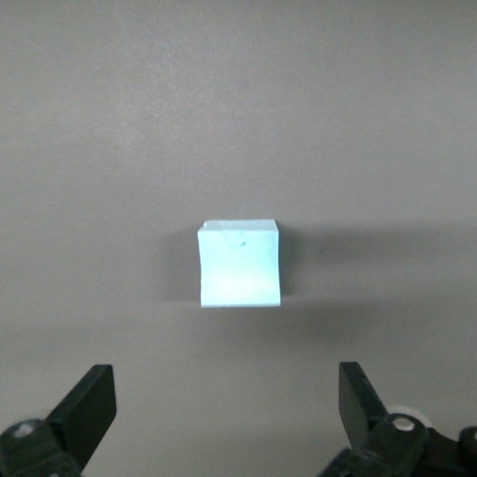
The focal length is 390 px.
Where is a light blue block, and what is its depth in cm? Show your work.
Position in the image: (237, 248)
Endpoints: (201, 265), (277, 262)
Span in pixels = √((277 - 201)² + (265 - 262)²) = 76 px
True span ≈ 5.7 cm
Depth = focal length · true span / span in pixels = 390 · 5.7 / 76 = 29.2 cm
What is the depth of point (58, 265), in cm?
34.4
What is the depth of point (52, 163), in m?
0.327
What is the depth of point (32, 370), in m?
0.362
